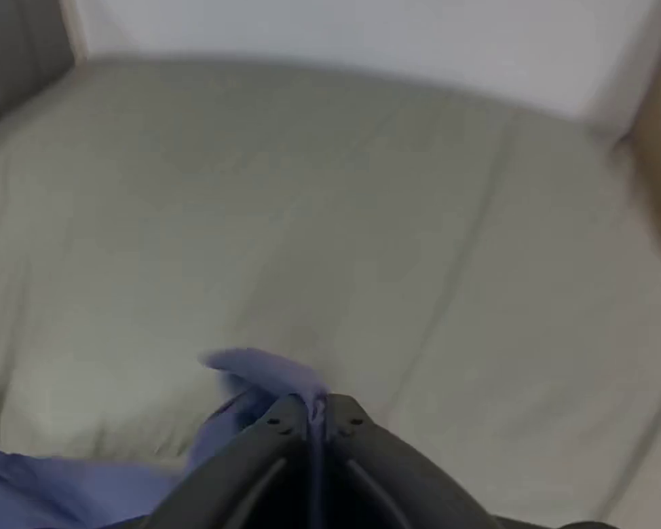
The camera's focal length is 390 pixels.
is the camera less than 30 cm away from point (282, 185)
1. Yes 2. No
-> 2
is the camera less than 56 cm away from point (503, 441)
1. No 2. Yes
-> 2
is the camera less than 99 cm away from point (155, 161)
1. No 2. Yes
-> 2
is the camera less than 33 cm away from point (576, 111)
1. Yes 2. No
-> 2
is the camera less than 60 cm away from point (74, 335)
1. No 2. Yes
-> 2
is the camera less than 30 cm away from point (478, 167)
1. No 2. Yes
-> 1
